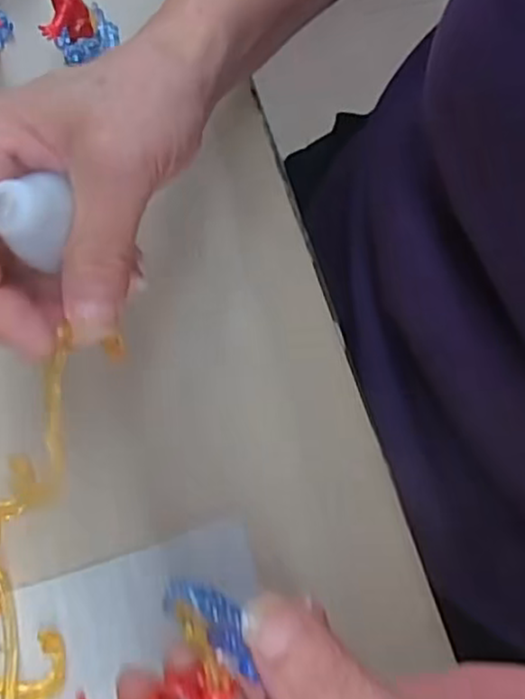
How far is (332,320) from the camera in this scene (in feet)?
1.056

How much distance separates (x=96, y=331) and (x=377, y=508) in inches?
5.82

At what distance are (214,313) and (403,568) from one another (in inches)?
4.69

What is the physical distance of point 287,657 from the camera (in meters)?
0.198

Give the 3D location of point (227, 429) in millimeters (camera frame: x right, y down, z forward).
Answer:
(-18, 29, 301)

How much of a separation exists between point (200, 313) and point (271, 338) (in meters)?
0.032

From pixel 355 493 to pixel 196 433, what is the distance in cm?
6.7

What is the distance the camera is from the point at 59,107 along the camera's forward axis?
190mm

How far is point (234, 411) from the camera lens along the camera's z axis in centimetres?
30.3

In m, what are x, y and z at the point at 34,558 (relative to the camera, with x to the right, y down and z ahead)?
(-0.089, 0.076, 0.273)

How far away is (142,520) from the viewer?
0.285 metres

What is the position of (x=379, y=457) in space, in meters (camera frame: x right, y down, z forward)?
(0.044, 0.039, 0.310)

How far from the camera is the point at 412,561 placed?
0.299 metres

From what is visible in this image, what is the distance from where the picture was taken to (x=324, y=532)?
29.6 cm

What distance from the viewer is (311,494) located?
301mm

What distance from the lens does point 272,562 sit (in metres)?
0.287

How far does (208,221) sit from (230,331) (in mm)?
50
